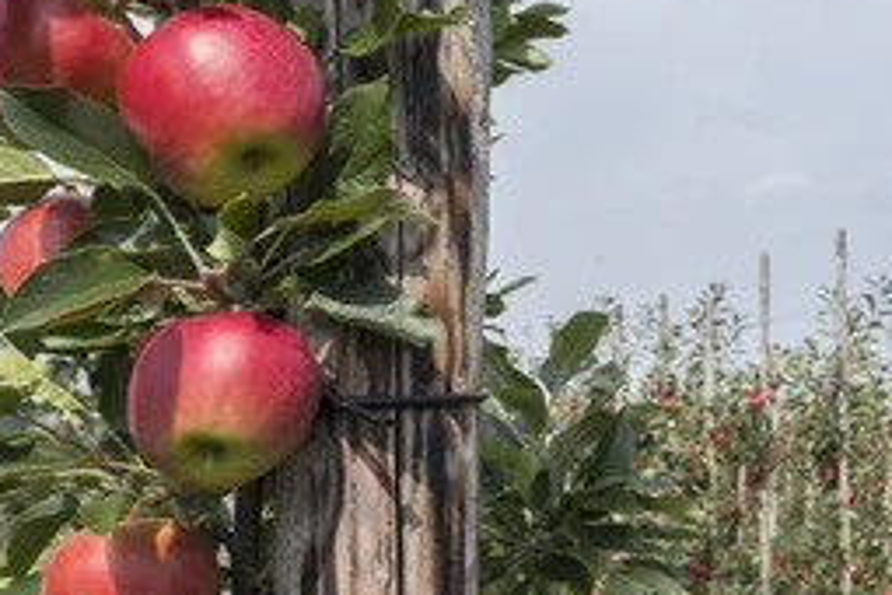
how far away is the apple cluster at (194,68) from the black cable tie at (404,400)
[m] No need to be exact. Leave out the unit.
Answer:
0.14
At what distance from the camera does the black cable tie at (404,400) appear? [m] No need to be exact. Leave out the unit.
Answer:
0.66
